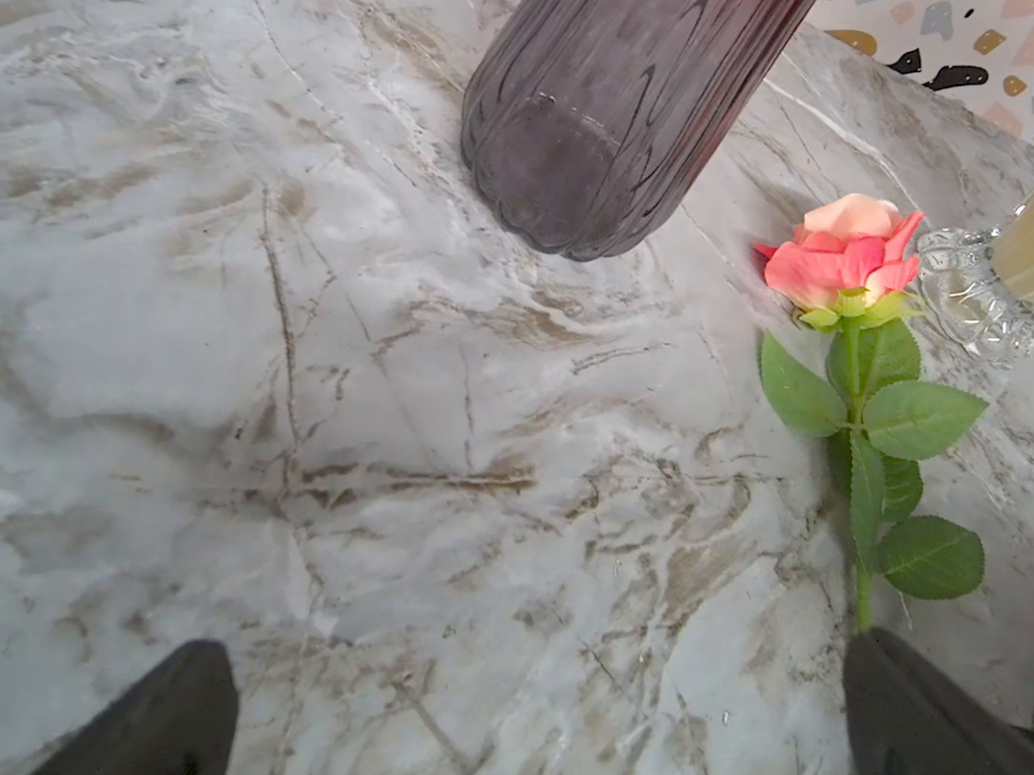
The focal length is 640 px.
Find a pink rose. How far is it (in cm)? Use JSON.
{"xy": [846, 252], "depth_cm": 30.3}
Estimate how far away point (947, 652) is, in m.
0.277
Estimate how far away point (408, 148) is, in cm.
26.9
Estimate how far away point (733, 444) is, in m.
0.275
